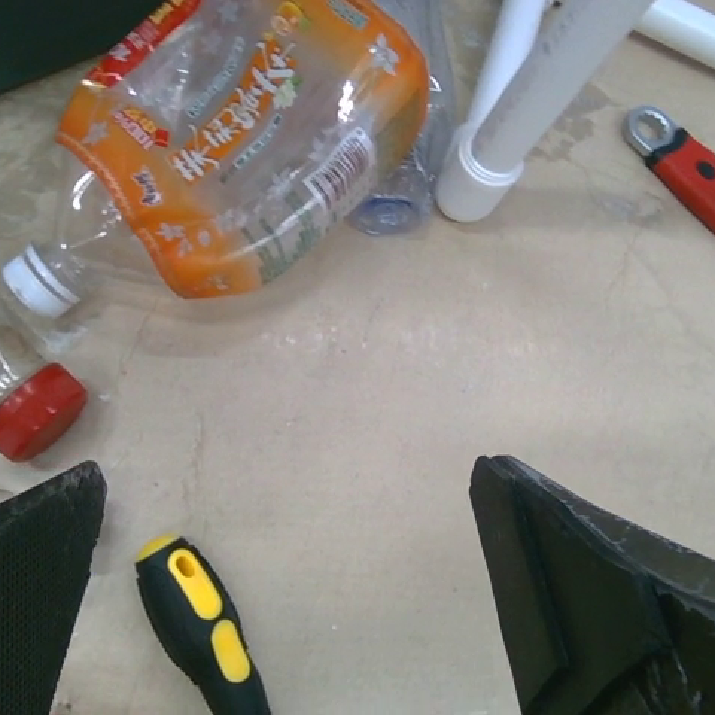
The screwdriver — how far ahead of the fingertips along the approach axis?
0.3 inches
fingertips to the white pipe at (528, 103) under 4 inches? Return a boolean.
false
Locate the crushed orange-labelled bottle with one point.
(258, 136)
